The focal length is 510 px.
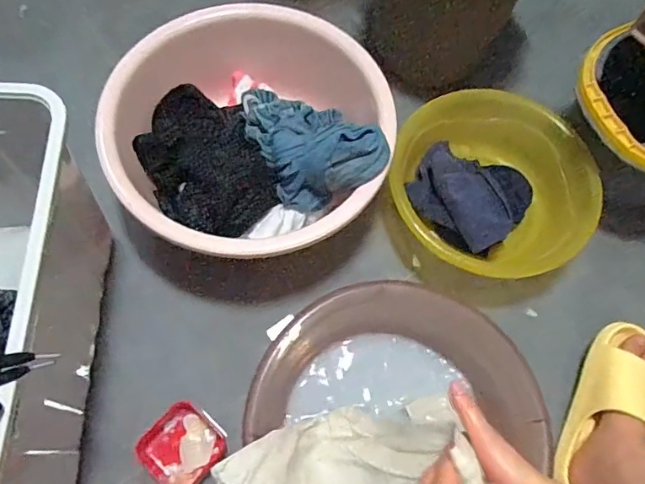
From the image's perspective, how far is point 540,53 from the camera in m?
1.169

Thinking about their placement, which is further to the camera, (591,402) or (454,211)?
(454,211)

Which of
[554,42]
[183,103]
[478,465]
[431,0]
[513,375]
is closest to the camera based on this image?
[478,465]

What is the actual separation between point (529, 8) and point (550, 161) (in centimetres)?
56.4

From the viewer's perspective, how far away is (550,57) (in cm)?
115.9

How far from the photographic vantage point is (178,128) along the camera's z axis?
2.367ft

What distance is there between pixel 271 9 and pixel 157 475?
2.077ft

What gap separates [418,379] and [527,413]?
14.2 cm

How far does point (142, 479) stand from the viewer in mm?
636

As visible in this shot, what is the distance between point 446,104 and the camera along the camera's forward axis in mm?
722

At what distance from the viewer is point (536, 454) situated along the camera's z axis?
605mm

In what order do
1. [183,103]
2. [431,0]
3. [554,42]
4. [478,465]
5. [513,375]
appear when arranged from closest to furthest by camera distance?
[478,465]
[513,375]
[183,103]
[431,0]
[554,42]

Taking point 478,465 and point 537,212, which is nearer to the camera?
point 478,465

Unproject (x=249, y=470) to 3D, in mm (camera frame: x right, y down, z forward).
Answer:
(-75, 236, 524)

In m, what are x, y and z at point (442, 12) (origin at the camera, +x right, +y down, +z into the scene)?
(0.205, -0.393, 0.870)

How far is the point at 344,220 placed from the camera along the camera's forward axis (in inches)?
25.92

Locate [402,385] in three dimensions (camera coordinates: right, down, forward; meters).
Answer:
(0.109, 0.196, 0.693)

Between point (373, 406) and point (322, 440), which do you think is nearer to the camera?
point (322, 440)

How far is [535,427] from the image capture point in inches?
23.88

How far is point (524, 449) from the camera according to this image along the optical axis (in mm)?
617

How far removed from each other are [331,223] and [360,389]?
0.229 m

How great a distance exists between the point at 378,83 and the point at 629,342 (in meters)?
0.491

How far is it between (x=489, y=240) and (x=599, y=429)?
11.11 inches
